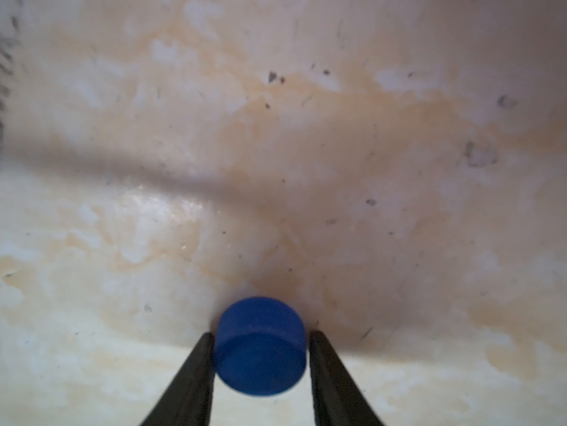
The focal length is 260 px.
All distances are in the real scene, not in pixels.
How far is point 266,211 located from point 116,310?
69 mm

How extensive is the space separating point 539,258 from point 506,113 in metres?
0.050

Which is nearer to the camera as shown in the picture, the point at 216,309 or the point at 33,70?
the point at 33,70

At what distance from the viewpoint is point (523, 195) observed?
82 mm

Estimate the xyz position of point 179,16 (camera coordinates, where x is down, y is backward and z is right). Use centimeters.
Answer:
(-4.4, -5.8, -2.5)

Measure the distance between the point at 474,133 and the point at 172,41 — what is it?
0.271 ft

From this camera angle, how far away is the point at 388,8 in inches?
2.38

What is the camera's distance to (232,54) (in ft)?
0.203

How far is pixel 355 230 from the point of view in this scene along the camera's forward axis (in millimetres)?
84

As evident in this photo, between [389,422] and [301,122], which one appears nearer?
[301,122]

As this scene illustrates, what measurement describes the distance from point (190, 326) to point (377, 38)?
105 mm

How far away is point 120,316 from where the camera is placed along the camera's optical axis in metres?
0.094

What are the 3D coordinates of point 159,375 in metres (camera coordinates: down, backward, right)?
(0.065, -0.107, -0.054)

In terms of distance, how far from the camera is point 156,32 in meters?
0.059

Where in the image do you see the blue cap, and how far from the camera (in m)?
(260, 349), 0.083 m

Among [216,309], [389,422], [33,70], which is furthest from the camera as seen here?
[389,422]

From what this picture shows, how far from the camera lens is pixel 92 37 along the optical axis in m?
0.058

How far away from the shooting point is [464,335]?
0.343 feet
